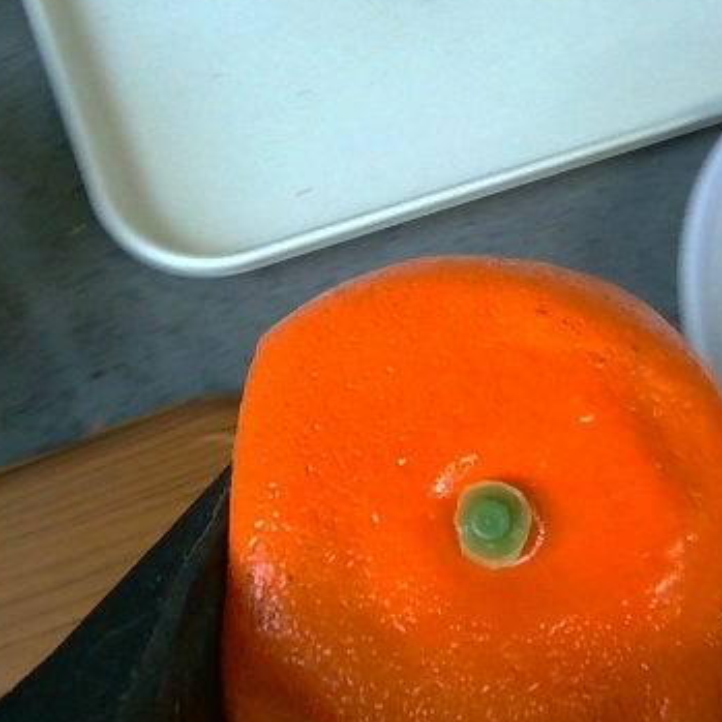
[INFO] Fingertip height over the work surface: 0.105 m
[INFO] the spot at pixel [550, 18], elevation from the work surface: 0.000 m
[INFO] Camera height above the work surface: 0.202 m
